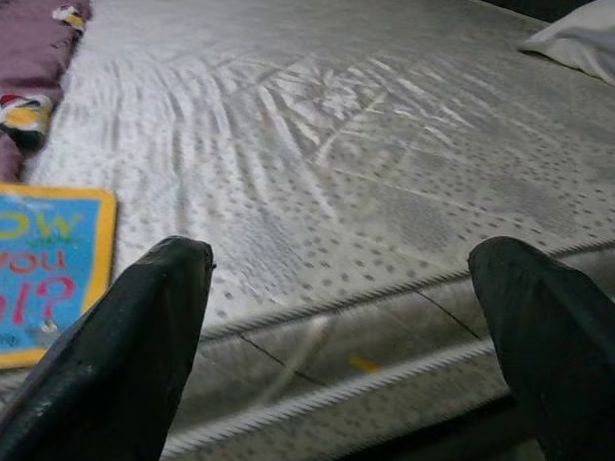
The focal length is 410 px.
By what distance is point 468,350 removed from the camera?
13.87 inches

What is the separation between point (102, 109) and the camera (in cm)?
55.6

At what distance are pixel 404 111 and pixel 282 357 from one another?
1.464 ft

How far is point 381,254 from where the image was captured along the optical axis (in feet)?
1.17

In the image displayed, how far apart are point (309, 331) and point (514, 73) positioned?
2.467ft

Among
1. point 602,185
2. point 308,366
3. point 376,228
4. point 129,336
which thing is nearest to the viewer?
point 129,336

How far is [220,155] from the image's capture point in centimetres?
47.4

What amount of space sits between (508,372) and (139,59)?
2.625ft

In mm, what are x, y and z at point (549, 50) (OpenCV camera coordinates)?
(536, -399, 881)

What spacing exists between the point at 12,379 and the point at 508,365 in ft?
0.93

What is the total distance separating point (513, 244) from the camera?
0.293 ft

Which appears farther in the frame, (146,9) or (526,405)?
(146,9)

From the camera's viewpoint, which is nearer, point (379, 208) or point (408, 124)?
point (379, 208)

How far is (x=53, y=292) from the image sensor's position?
0.968 ft

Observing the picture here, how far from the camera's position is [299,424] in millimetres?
325

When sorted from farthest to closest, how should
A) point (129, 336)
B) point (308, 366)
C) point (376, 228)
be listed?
point (376, 228), point (308, 366), point (129, 336)

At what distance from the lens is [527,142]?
1.799ft

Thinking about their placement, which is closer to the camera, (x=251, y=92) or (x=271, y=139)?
(x=271, y=139)

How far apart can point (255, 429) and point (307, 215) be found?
0.624 feet

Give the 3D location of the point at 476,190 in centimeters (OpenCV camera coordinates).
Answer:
(18.8, -4.4, 44.5)

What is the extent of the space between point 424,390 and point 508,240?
12.41 inches

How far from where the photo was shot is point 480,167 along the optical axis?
1.594ft

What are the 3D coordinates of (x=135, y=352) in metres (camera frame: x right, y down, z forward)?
(-0.026, 0.019, 0.062)
